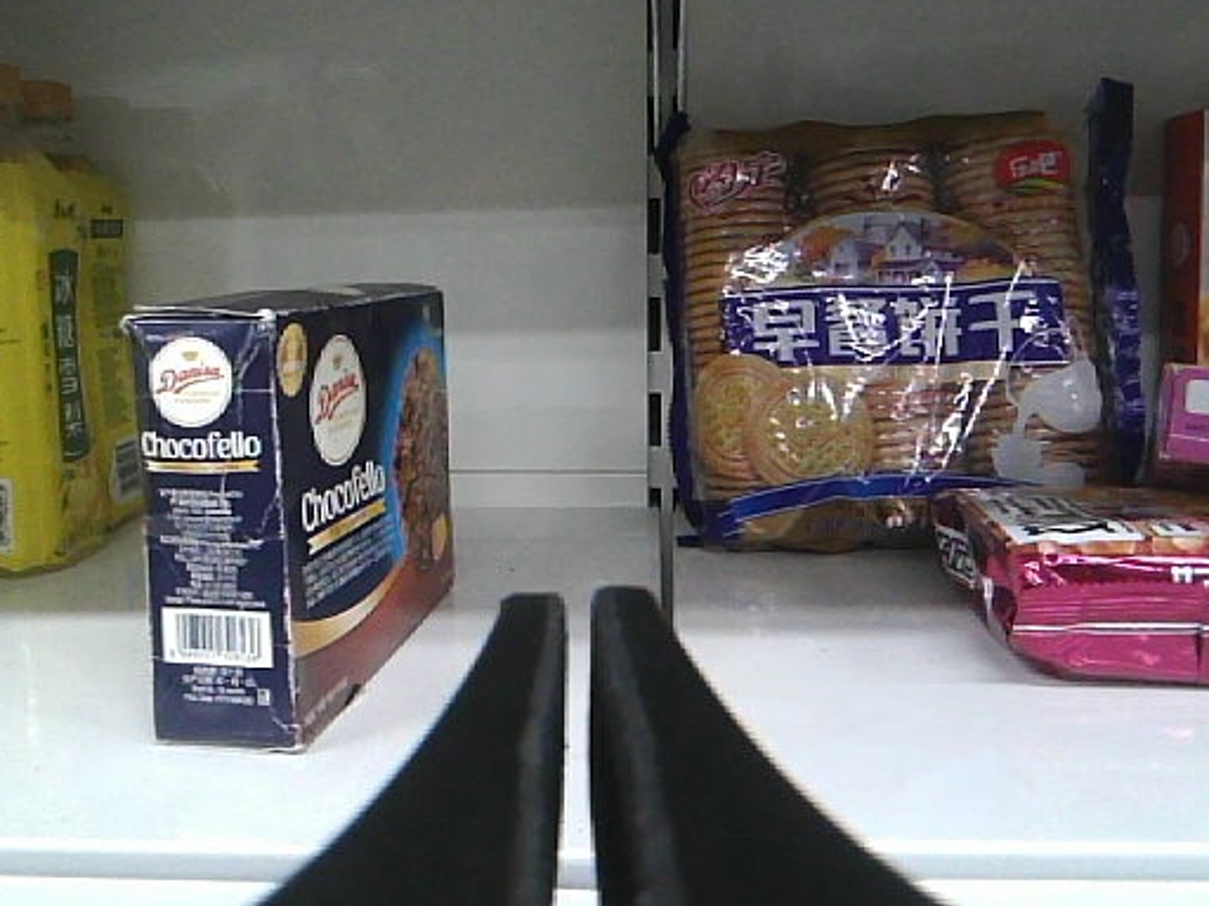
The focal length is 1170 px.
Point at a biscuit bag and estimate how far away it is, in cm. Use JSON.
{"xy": [884, 338], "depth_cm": 48.5}
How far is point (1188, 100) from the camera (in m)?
0.538
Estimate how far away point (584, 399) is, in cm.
59.8
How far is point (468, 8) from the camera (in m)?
0.572
